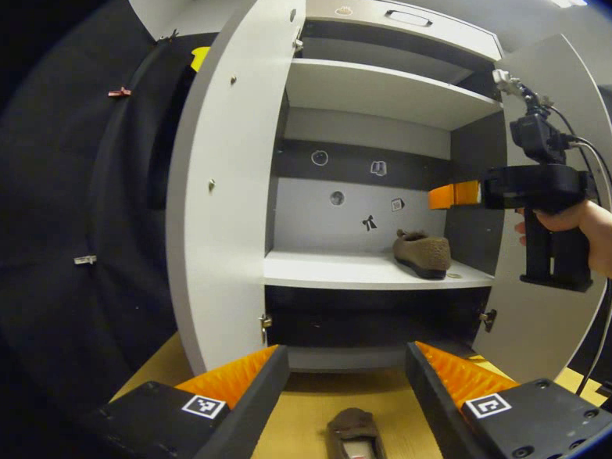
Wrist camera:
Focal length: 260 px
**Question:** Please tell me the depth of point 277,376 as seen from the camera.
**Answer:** The camera is 12.4 cm from point 277,376.

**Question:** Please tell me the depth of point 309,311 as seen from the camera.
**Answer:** The camera is 68.4 cm from point 309,311.

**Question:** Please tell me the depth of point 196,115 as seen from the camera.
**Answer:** The camera is 13.6 cm from point 196,115.

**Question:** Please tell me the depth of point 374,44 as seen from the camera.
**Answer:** The camera is 45.1 cm from point 374,44.

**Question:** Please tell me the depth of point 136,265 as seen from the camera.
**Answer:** The camera is 81.4 cm from point 136,265.

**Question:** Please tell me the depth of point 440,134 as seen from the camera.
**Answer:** The camera is 61.6 cm from point 440,134.

